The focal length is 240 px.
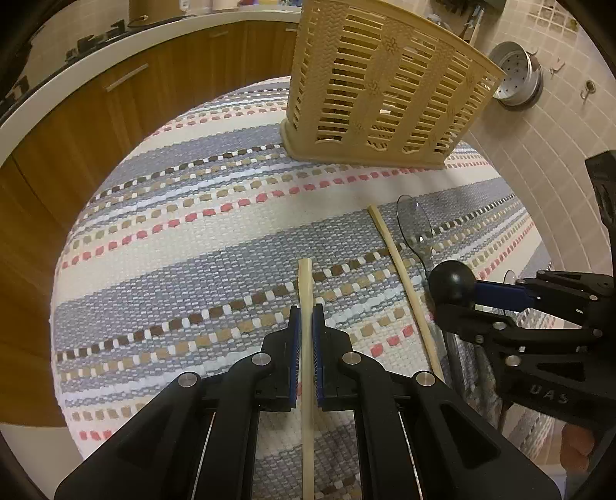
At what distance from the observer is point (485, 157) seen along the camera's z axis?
63.2cm

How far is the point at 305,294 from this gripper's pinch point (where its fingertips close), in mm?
13

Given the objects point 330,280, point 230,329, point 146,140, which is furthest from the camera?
point 146,140

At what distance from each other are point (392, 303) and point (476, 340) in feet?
0.199

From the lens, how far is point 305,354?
12.2cm

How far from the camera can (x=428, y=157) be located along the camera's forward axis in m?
0.211

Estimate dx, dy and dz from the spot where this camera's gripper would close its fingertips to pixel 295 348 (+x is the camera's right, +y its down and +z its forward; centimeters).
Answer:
(-0.4, 0.1, -4.4)

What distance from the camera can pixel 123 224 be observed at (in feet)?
0.446

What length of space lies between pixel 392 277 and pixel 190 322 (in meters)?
0.131

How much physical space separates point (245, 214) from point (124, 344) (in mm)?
119

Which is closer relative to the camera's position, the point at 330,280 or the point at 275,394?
the point at 275,394

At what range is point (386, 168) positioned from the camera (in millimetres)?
208

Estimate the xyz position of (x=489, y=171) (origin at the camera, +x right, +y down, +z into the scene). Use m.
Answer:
(0.284, -0.131, 0.273)

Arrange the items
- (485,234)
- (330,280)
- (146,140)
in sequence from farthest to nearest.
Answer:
(485,234) > (146,140) > (330,280)

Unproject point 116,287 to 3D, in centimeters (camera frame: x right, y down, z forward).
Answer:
(-12.5, 2.1, 11.6)

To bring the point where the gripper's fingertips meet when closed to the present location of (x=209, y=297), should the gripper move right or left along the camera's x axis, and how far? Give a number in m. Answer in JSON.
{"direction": "left", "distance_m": 0.057}

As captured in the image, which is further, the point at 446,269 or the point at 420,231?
the point at 420,231

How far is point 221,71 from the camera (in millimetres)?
685

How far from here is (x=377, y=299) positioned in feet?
0.474

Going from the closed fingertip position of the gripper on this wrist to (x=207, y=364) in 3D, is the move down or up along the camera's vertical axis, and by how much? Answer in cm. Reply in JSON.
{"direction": "down", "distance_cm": 2.4}

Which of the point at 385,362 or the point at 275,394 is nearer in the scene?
the point at 275,394

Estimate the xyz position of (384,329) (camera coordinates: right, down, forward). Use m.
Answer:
(0.047, 0.046, 0.136)

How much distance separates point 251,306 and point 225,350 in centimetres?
2.9

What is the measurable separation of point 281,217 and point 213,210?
0.048 metres

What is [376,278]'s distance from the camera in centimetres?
15.1

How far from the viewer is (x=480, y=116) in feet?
2.051
